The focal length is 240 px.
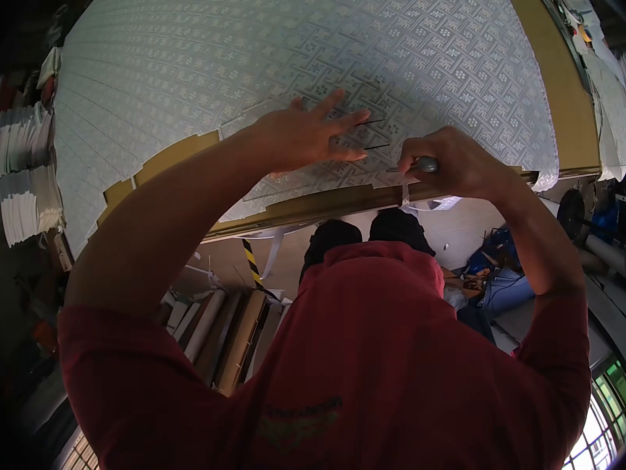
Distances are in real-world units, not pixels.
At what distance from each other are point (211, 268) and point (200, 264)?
10.1cm

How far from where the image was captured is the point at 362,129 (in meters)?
0.330

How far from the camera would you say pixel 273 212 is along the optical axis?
405 millimetres

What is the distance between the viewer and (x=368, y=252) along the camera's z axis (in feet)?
1.553

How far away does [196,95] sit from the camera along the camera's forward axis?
35.6 centimetres

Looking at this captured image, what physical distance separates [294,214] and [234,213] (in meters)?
0.111

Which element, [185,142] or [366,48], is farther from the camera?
[185,142]

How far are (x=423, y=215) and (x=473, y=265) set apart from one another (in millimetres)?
470

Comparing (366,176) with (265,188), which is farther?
(265,188)

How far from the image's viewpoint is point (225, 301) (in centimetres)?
154.8

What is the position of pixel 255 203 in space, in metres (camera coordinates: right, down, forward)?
(-0.097, -0.052, 0.400)

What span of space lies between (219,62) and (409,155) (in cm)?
36.7

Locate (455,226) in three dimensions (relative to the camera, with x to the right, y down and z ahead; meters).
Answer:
(0.820, -0.047, 1.210)

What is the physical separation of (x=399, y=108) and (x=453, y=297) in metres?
1.335

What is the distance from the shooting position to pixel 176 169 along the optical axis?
0.161 m

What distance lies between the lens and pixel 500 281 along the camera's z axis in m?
1.015

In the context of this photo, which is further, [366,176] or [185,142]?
[185,142]

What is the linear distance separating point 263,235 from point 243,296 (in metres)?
1.125

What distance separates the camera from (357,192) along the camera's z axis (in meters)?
0.370

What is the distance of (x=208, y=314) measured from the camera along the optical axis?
57.32 inches

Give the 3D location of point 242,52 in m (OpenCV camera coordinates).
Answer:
(-0.130, -0.316, 0.317)
